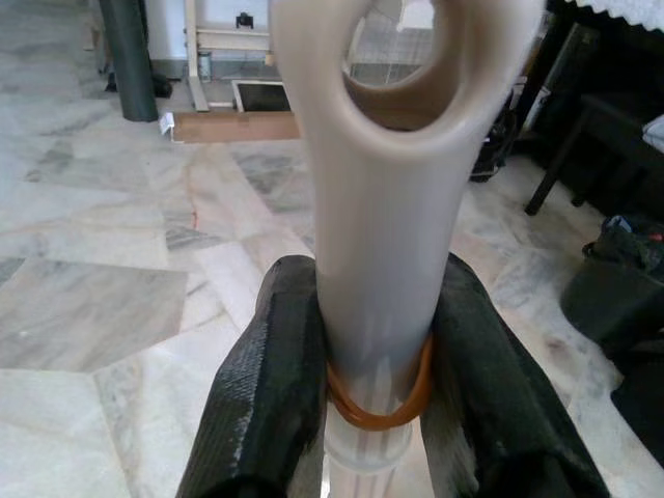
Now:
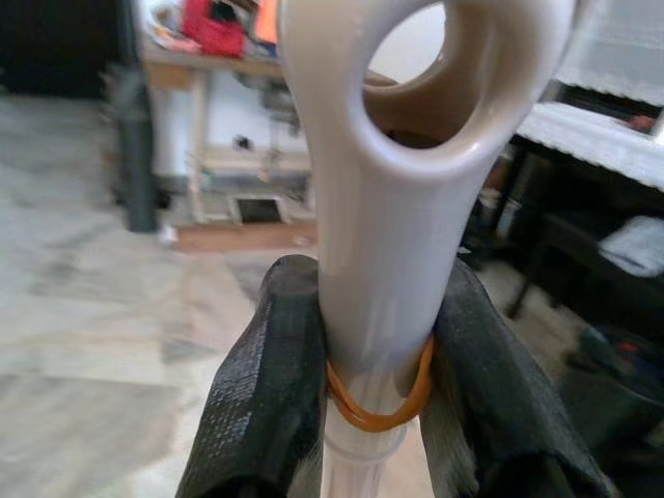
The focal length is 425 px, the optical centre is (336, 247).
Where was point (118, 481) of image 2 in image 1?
[130, 357]
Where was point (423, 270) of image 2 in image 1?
moved
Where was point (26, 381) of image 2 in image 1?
[32, 264]
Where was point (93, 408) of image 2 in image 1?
[101, 290]
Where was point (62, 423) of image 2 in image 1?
[71, 304]
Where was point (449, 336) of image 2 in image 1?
on the gripper
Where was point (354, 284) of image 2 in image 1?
moved
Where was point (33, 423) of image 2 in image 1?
[43, 303]
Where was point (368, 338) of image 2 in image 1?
moved
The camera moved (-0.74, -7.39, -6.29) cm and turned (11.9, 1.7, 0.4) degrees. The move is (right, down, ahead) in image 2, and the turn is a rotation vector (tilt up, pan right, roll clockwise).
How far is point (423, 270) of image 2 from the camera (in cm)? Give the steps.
Match in image 1: it moved, so can't triangulate
Depth by eye ≈ 6.1 cm
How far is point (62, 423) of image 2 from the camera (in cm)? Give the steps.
Match in image 1: (71, 304)
Lens distortion: small
With the camera's turn undone = (71, 304) rotated by (-11.9, -1.7, -0.4) degrees = (39, 402)
Disparity in x = 39 − 62 = -23 px
Pixels from centre = 39 − 336 = -297 px
Depth = (focal length × move right − pixels from centre × move ahead) ÷ disparity = (425 × (-0.74) − (-297) × (-6.29)) ÷ (-23) = (-314.5 − 1868.13) ÷ (-23) = -2182.63 ÷ (-23) = 94.9 cm
